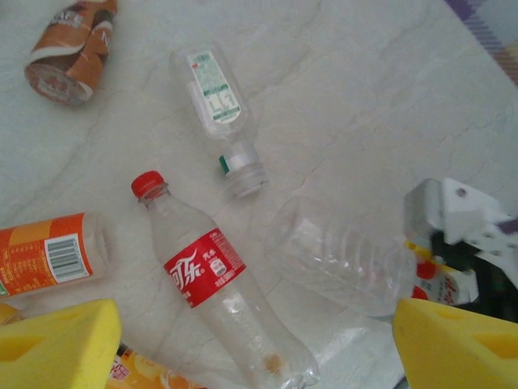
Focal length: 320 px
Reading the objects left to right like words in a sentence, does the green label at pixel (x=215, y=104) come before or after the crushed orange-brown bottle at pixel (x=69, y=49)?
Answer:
After
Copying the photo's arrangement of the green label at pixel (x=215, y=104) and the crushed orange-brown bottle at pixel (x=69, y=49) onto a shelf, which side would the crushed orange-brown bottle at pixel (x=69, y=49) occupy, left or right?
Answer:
Left
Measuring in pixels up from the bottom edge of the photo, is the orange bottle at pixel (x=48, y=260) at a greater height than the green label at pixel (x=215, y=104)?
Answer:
No
